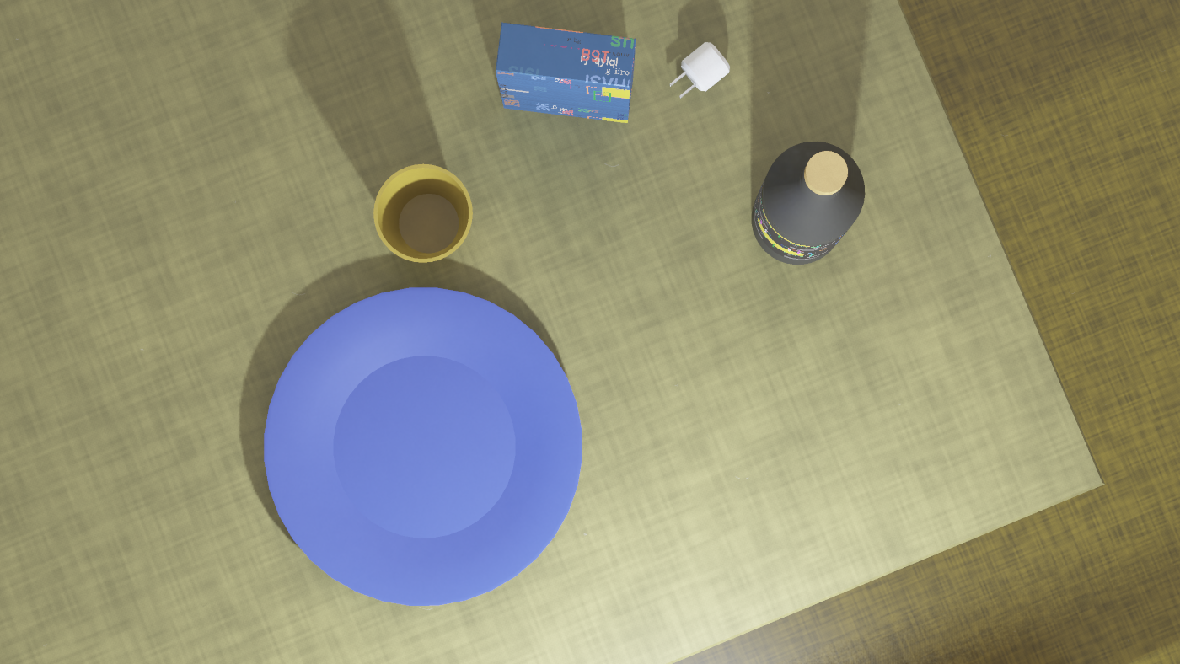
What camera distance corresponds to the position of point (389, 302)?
229.4 cm

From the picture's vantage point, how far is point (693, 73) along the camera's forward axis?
2.30 meters

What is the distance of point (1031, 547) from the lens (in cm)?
297.8

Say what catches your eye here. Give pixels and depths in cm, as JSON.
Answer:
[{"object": "bottle", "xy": [807, 202], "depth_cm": 208.1}, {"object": "cup", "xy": [423, 213], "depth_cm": 231.4}]

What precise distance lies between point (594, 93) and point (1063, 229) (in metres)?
0.96

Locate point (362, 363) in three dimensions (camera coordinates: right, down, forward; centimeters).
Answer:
(-18.6, 2.6, 230.2)

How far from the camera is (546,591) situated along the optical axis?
7.531 feet

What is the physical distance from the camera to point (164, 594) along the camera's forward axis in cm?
229.7

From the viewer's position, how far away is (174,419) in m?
2.31

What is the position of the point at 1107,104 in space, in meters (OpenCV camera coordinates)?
(0.551, -0.242, 3.011)

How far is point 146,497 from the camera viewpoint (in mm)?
2302

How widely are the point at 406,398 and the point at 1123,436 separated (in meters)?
0.99

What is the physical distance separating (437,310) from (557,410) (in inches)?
5.00

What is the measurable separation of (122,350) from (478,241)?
304mm

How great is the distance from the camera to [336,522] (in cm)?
229.0
